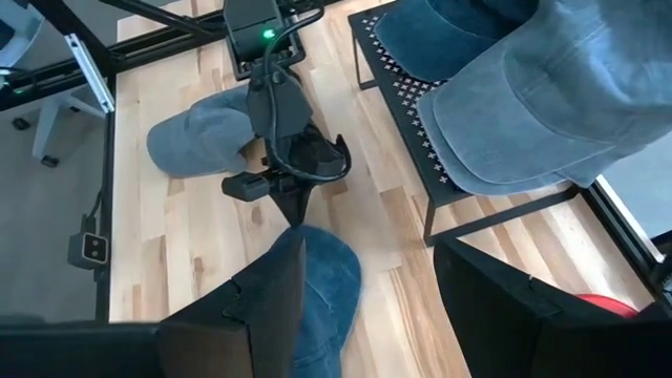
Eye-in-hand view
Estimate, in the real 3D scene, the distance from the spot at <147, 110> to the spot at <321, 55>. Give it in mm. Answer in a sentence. The direct distance between the spot at <147, 110> and the spot at <321, 55> works out to 370 millimetres.
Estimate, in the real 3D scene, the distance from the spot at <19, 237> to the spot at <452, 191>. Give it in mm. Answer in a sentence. The direct distance between the spot at <19, 237> and the spot at <452, 191> works out to 2131 millimetres.
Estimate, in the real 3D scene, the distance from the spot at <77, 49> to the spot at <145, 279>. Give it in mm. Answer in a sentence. The direct distance between the spot at <77, 49> and the spot at <145, 279> works out to 485 millimetres.
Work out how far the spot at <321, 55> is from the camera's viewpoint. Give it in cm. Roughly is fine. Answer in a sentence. The depth of the spot at <321, 55> is 68 centimetres.
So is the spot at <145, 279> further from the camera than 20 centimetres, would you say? Yes
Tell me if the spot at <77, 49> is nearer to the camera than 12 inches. No
